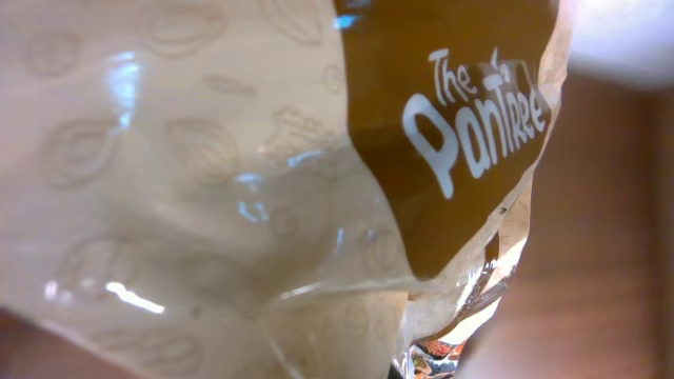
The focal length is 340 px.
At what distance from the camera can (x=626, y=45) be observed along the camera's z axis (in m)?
0.644

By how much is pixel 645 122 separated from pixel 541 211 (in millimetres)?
421

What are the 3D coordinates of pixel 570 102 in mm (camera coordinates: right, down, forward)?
(466, -176, 680)

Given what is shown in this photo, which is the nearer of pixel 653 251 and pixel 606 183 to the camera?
pixel 606 183

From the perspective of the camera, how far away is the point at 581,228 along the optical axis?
676mm

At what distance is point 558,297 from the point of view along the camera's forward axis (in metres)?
0.639

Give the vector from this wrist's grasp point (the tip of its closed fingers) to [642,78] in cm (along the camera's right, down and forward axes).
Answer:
(71.4, -29.6, 69.7)

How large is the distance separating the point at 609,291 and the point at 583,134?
1.084 feet

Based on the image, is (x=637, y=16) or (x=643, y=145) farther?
(x=643, y=145)

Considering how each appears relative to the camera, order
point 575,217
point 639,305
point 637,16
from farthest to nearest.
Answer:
point 639,305, point 575,217, point 637,16

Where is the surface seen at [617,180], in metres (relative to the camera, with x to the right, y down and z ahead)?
(0.606, -0.021, 0.733)

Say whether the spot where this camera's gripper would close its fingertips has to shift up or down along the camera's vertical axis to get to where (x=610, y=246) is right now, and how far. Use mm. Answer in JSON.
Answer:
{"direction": "down", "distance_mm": 85}

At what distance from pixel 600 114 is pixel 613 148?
0.083 metres

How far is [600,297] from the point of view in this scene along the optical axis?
691 mm

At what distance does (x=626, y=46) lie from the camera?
0.649 meters

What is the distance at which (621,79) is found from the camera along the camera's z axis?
75.7 centimetres

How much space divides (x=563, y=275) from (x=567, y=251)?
0.154 feet

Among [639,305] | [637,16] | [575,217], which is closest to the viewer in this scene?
[637,16]

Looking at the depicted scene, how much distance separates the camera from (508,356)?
58.1cm

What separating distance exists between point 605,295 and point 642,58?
49.4 cm

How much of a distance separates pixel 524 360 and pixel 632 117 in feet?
1.969

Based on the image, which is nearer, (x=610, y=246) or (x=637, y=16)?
(x=637, y=16)

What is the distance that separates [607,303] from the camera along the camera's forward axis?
69.8cm

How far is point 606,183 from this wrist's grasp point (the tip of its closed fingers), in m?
0.842

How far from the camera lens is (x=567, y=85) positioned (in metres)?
0.678

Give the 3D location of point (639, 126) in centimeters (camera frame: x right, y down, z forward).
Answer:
(69.3, -14.6, 77.7)
